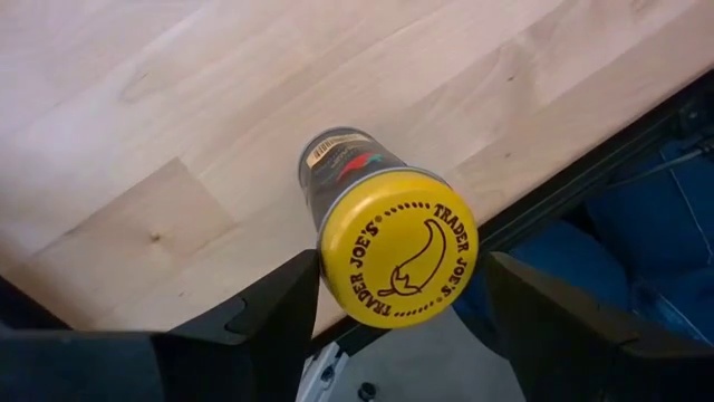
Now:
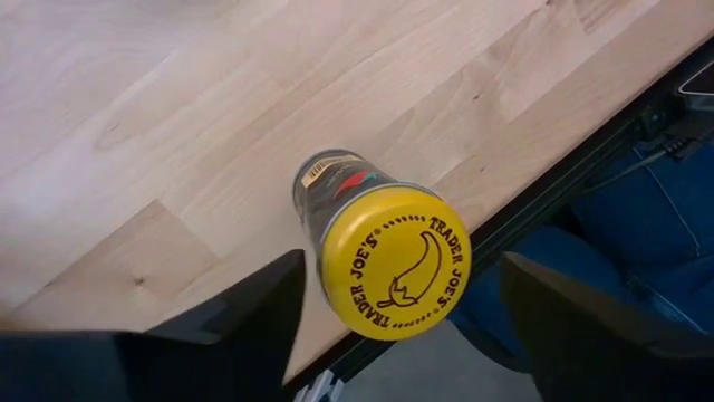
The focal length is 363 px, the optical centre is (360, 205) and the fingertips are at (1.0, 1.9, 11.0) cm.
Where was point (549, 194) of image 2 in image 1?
[574, 186]
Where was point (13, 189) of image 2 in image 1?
[37, 132]
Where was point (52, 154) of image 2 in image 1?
[79, 100]
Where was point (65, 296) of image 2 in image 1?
[85, 243]
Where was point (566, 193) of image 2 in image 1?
[590, 186]
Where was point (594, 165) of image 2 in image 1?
[622, 160]
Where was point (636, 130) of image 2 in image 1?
[672, 126]
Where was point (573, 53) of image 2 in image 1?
[620, 37]
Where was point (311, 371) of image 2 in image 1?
[319, 342]
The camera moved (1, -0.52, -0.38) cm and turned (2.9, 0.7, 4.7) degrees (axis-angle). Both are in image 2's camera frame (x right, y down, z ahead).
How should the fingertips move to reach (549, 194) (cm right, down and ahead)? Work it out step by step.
Same point in image 1: (574, 186)
Lens distortion: small
With the camera's turn undone = (574, 186) rotated by (-2.9, -0.7, -4.7) degrees = (566, 187)
Shift in x = 566 - 549 = 17 px
Pixels from centre = 566 - 360 = 206 px
Depth = (focal length · move right - pixels from centre · move ahead) / shift = (363 · 1 - 206 · (-0.38)) / 17 = (363 - (-78.28)) / 17 = 441.28 / 17 = 26.0 cm
Right of the camera = (x - centre x) · depth / focal length = (549 - 360) · 26.0 / 363 = 13.5 cm
Down from the camera = (y - centre y) · depth / focal length = (194 - 205) · 26.0 / 363 = -0.8 cm
From the fingertips = (right, down, depth) - fingertips = (13.5, -0.8, 26.0) - (1.0, 1.9, 11.0) = (12.5, -2.7, 15.0) cm
Would the fingertips close on that exact spot? no
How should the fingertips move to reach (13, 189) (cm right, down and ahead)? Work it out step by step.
Same point in image 1: (37, 132)
Lens distortion: small
With the camera's turn undone = (37, 132) rotated by (-2.9, -0.7, -4.7) degrees = (27, 177)
Shift in x = 27 - 13 = 14 px
Pixels from centre = 27 - 360 = -333 px
Depth = (focal length · move right - pixels from centre · move ahead) / shift = (363 · 1 - (-333) · (-0.38)) / 14 = (363 - 126.54) / 14 = 236.46 / 14 = 16.9 cm
Right of the camera ≈ -16.4 cm
Down from the camera ≈ -0.8 cm
From the fingertips = (right, down, depth) - fingertips = (-16.4, -0.8, 16.9) - (1.0, 1.9, 11.0) = (-17.4, -2.7, 5.9) cm
Would the fingertips close on that exact spot? no
